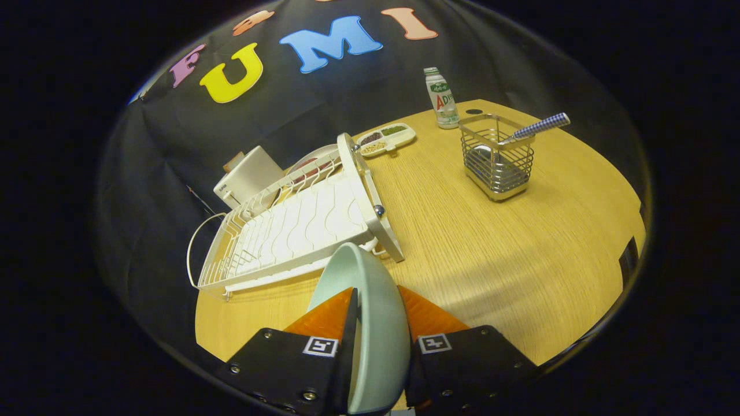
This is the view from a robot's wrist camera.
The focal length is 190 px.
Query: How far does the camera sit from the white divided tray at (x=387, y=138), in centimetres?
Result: Approximately 47.7 cm.
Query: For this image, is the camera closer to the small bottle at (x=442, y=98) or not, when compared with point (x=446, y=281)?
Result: nope
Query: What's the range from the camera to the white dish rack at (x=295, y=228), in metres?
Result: Approximately 0.371 m.
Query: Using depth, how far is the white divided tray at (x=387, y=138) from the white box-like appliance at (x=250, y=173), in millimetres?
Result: Estimated: 392 mm.
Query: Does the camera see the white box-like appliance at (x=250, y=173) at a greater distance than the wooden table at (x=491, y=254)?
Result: yep
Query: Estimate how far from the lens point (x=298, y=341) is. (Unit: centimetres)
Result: Point (x=298, y=341) sits about 6.0 cm away.
